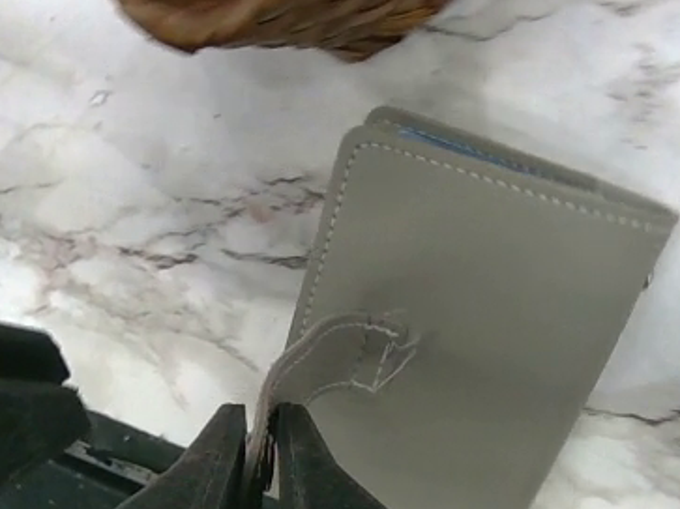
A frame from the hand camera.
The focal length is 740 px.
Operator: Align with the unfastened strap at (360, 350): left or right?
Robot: right
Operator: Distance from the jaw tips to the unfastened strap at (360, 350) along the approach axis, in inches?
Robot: ~1.2 inches
